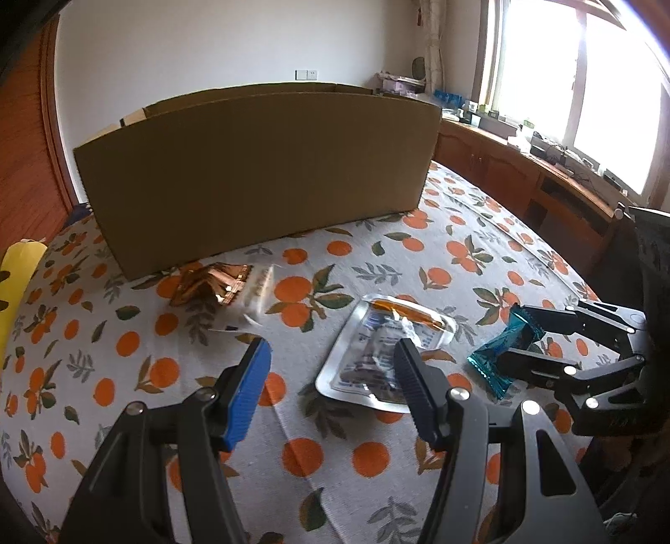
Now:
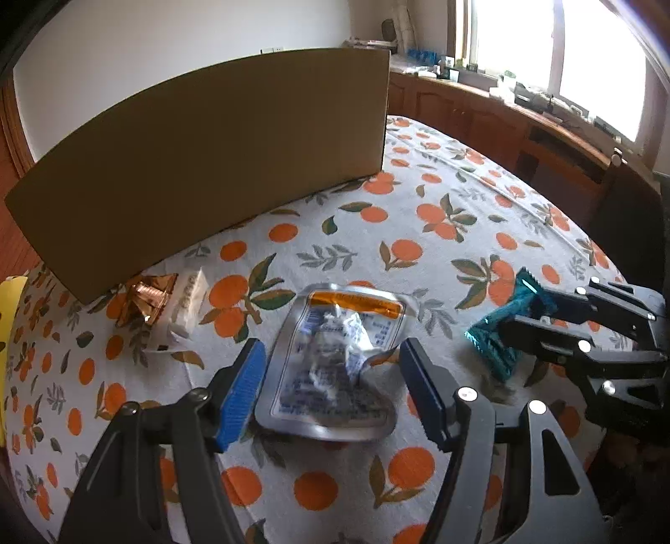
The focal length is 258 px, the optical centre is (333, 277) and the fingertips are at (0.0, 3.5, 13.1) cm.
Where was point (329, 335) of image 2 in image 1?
[391, 331]
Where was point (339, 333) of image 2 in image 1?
[400, 331]
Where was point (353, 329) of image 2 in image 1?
[409, 331]
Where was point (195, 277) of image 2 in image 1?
[267, 271]
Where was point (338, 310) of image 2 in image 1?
[396, 316]
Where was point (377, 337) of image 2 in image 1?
[424, 341]
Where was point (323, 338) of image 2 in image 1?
[386, 332]
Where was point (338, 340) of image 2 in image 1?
[398, 336]
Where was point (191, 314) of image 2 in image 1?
[261, 302]
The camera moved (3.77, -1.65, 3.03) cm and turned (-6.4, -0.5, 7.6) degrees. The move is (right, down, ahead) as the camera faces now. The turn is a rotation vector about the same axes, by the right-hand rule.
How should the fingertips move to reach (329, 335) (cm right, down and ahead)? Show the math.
Match in image 1: (391, 331)
Lens distortion: small
Without the rotation = (391, 331) rotated by (6.4, 0.5, -7.6) degrees = (397, 294)
Disparity in x = 397 - 329 = 68 px
Pixels from centre = 397 - 333 = 64 px
Depth = (focal length × move right - pixels from centre × move ahead) / disparity = (258 × 3.77 - 64 × 3.03) / 68 = (972.66 - 193.92) / 68 = 778.74 / 68 = 11.5 cm
Right of the camera = (x - centre x) × depth / focal length = (329 - 333) × 11.5 / 258 = -0.2 cm
Down from the camera = (y - centre y) × depth / focal length = (335 - 277) × 11.5 / 258 = 2.6 cm
Offset = (right, down, depth) - fingertips = (-0.2, 2.6, 11.5) - (0.0, 3.5, 13.1) = (-0.2, -0.9, -1.6) cm
Would the fingertips close on that exact spot? maybe
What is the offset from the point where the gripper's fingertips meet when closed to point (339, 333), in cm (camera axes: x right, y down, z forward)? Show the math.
Match in image 1: (400, 331)
Lens distortion: small
Without the rotation = (400, 331) rotated by (6.4, 0.5, -7.6) degrees = (406, 292)
Disparity in x = 406 - 339 = 67 px
Pixels from centre = 406 - 333 = 73 px
Depth = (focal length × move right - pixels from centre × move ahead) / disparity = (258 × 3.77 - 73 × 3.03) / 67 = (972.66 - 221.19) / 67 = 751.47 / 67 = 11.2 cm
Right of the camera = (x - centre x) × depth / focal length = (339 - 333) × 11.2 / 258 = 0.3 cm
Down from the camera = (y - centre y) × depth / focal length = (333 - 277) × 11.2 / 258 = 2.4 cm
Offset = (right, down, depth) - fingertips = (0.3, 2.4, 11.2) - (0.0, 3.5, 13.1) = (0.3, -1.1, -1.9) cm
Would the fingertips close on that exact spot? maybe
